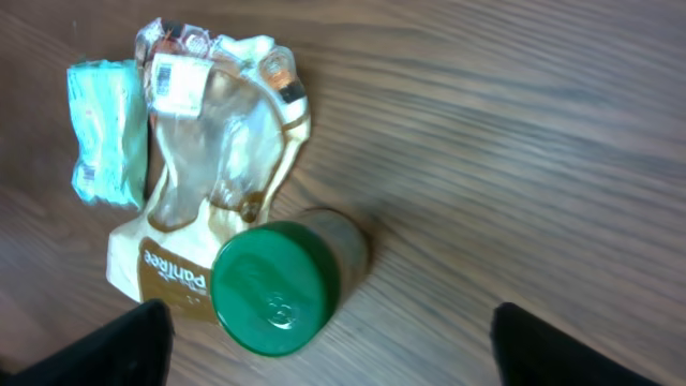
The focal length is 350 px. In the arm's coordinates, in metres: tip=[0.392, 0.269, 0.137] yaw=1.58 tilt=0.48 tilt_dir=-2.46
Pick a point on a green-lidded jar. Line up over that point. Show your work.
Green-lidded jar: pixel (289, 268)
Where the gripper would land: (406, 231)
Gap right in the image ≈ -0.044 m
Gap up in the image ≈ -0.007 m
Image right, in the arm's axes = (cos(yaw), sin(yaw)) = (cos(1.58), sin(1.58)) = (-0.009, 1.000)
Image up, in the arm's axes = (-sin(yaw), cos(yaw)) = (-1.000, -0.009)
Move = gap right × image right + gap up × image up = -0.044 × (-0.009, 1.000) + (-0.007) × (-1.000, -0.009) = (0.007, -0.044) m
Target = tip + move = (0.392, 0.269) + (0.007, -0.044) = (0.399, 0.225) m
Distance to move = √(0.007² + (-0.044)²) = 0.045 m
Lined up before moving (within 0.02 m)? 0.045 ≥ 0.02, so no
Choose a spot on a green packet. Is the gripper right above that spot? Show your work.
Green packet: pixel (108, 108)
Where the gripper would land: (406, 231)
Gap right in the image ≈ -0.233 m
Gap up in the image ≈ 0.088 m
Image right, in the arm's axes = (cos(yaw), sin(yaw)) = (cos(1.58), sin(1.58)) = (-0.009, 1.000)
Image up, in the arm's axes = (-sin(yaw), cos(yaw)) = (-1.000, -0.009)
Move = gap right × image right + gap up × image up = -0.233 × (-0.009, 1.000) + 0.088 × (-1.000, -0.009) = (-0.086, -0.234) m
Target = tip + move = (0.392, 0.269) + (-0.086, -0.234) = (0.306, 0.035) m
Distance to move = √((-0.086)² + (-0.234)²) = 0.249 m
Lined up (within 0.02 m)? 0.249 ≥ 0.02, so no
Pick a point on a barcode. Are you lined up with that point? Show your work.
Barcode: pixel (165, 68)
Where the gripper would land: (406, 231)
Gap right in the image ≈ -0.167 m
Gap up in the image ≈ 0.112 m
Image right, in the arm's axes = (cos(yaw), sin(yaw)) = (cos(1.58), sin(1.58)) = (-0.009, 1.000)
Image up, in the arm's axes = (-sin(yaw), cos(yaw)) = (-1.000, -0.009)
Move = gap right × image right + gap up × image up = -0.167 × (-0.009, 1.000) + 0.112 × (-1.000, -0.009) = (-0.110, -0.168) m
Target = tip + move = (0.392, 0.269) + (-0.110, -0.168) = (0.282, 0.101) m
Distance to move = √((-0.110)² + (-0.168)²) = 0.201 m
Lined up (within 0.02 m)? 0.201 ≥ 0.02, so no
